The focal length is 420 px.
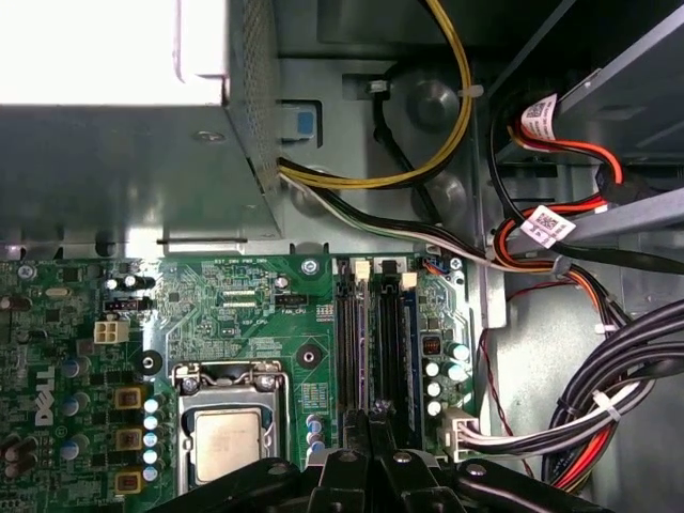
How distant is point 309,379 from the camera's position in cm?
20.2

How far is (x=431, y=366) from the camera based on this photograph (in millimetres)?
197

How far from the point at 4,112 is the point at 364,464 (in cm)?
10.1

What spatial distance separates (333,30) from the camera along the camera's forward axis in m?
0.205

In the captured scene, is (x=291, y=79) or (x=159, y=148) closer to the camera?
(x=159, y=148)

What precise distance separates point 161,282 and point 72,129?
0.448 ft

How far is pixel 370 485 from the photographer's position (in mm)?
96

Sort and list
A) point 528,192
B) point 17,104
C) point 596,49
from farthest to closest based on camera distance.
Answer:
point 528,192
point 596,49
point 17,104

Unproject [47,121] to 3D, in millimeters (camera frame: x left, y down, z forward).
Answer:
(50, -24, 71)

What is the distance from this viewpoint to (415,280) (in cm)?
18.8

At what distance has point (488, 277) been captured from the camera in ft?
0.716

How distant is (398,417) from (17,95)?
17.8 cm

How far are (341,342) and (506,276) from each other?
0.318ft

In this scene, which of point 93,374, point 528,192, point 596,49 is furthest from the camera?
point 528,192

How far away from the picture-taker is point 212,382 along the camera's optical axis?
0.195m

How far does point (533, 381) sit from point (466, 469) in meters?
0.142

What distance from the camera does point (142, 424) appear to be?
0.192 m

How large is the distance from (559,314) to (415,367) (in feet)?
0.316

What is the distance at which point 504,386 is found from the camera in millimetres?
222

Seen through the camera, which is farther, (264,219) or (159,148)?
(264,219)

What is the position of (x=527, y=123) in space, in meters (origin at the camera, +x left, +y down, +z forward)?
(-0.073, -0.055, 0.166)

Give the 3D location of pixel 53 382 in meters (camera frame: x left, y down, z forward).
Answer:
(0.133, 0.056, 0.193)

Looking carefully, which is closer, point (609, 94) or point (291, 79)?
point (609, 94)
